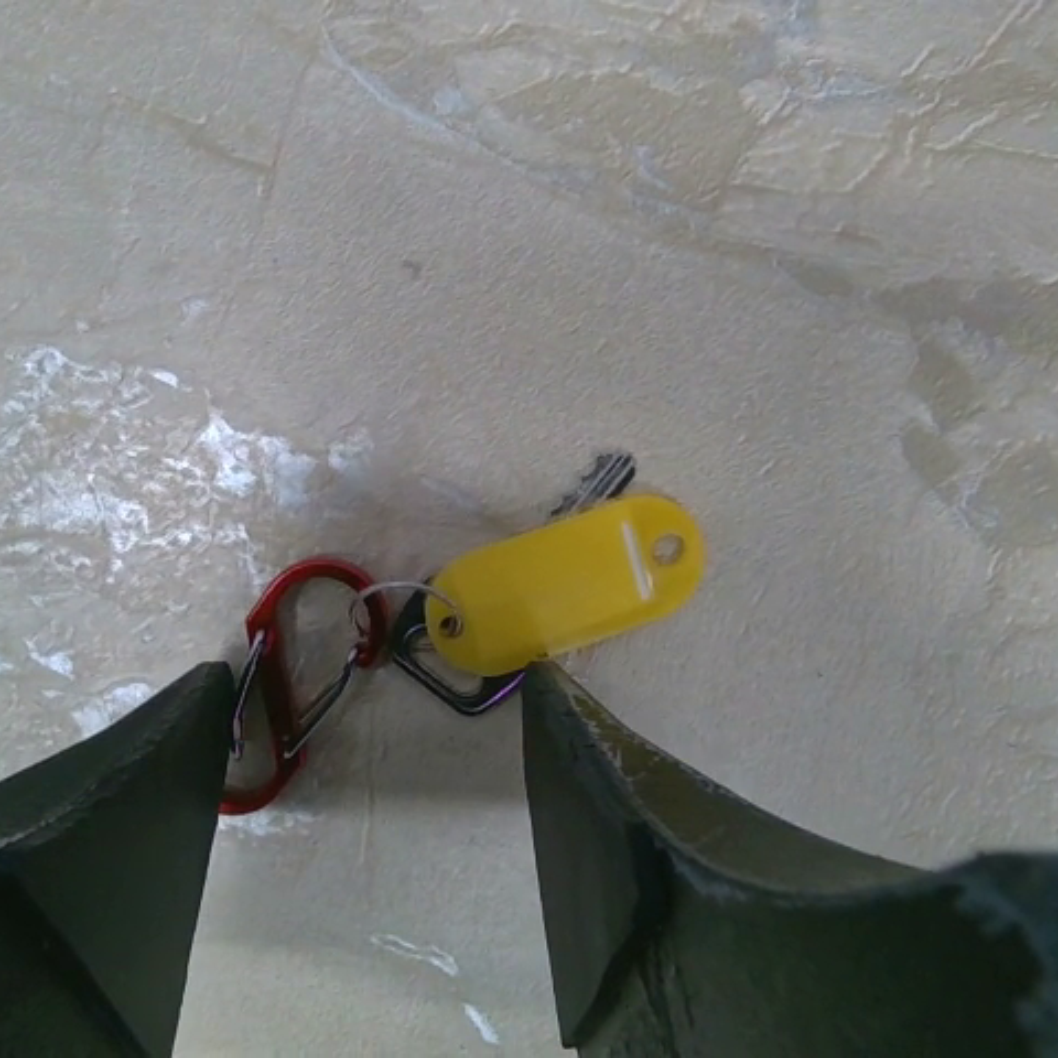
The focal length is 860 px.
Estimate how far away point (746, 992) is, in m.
0.05
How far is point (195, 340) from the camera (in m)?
0.15
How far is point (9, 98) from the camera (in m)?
0.14
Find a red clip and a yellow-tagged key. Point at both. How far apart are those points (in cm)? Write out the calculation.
Red clip: at (263, 622), depth ≈ 15.1 cm
Yellow-tagged key: at (605, 571), depth ≈ 14.7 cm
Difference in the image plane ≈ 6.0 cm
Depth difference = 15.1 - 14.7 = 0.4 cm
Total distance = √(difference in the image plane² + depth difference²) = √(6.0² + 0.4²) = 6.0 cm
